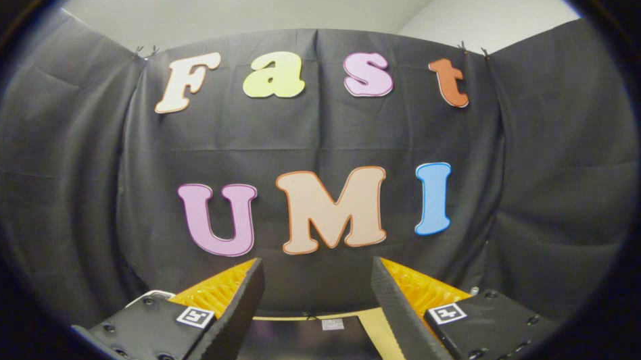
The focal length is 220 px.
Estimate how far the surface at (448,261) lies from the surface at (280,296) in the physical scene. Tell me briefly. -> About 688 mm apart.
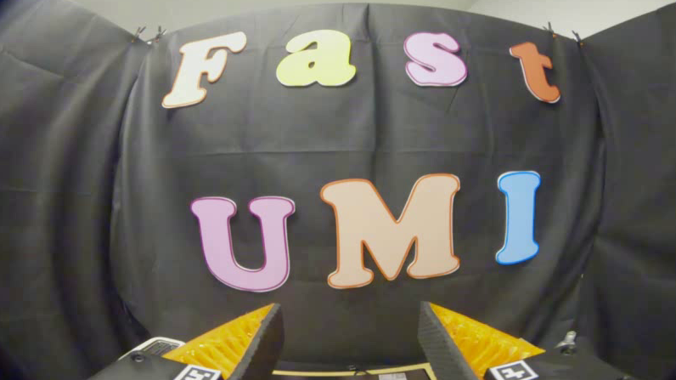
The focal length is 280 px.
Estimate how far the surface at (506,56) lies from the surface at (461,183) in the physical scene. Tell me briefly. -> About 619 mm apart.
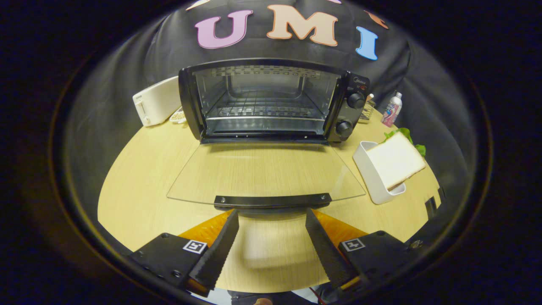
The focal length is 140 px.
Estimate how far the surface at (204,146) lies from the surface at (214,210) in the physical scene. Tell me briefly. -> About 153 mm apart.
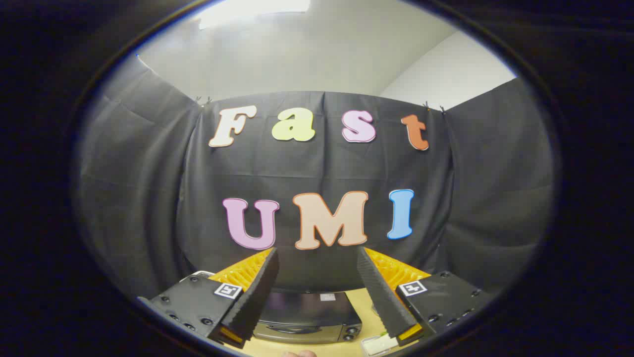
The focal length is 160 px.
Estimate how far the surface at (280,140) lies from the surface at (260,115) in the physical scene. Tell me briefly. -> About 267 mm apart.
